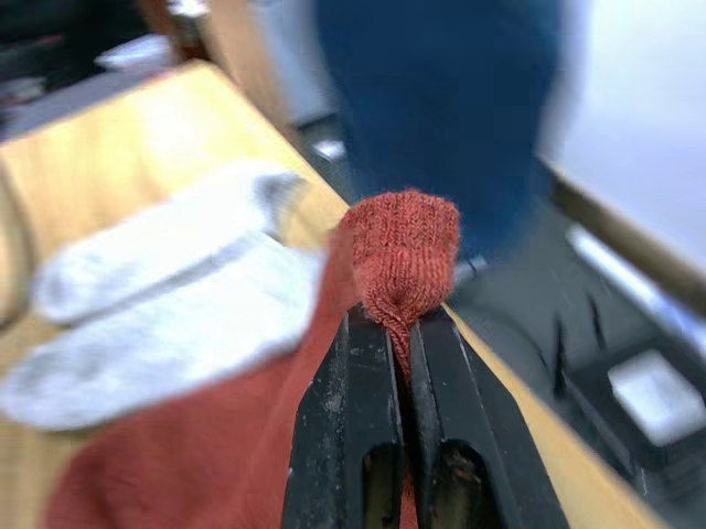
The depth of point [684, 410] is 29 inches.
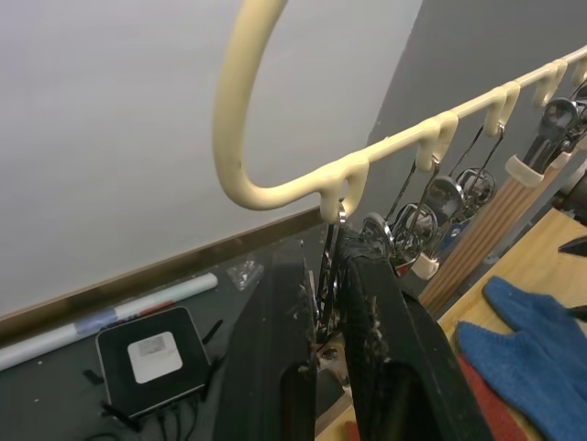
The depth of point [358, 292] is 3 inches.
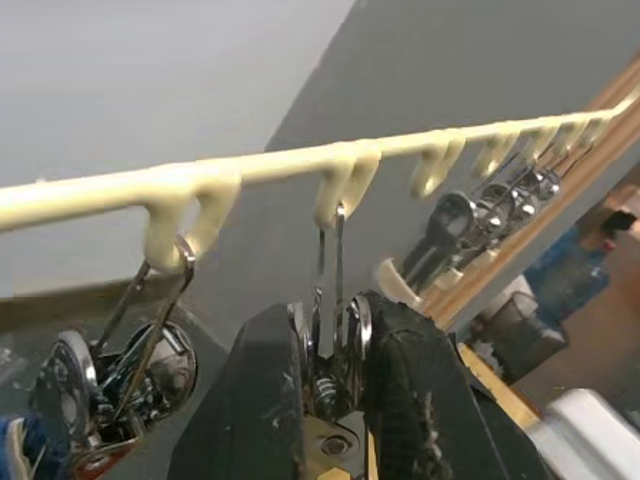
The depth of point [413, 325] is 3 inches.
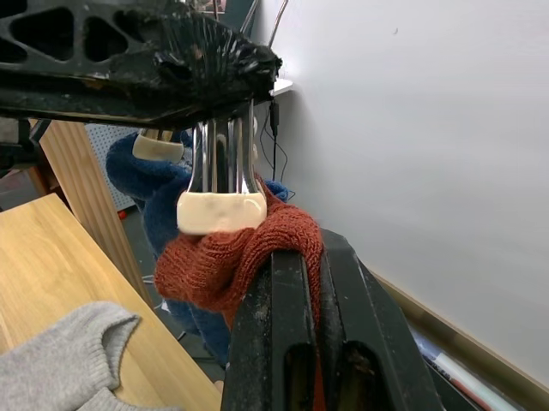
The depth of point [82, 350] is 10 inches.
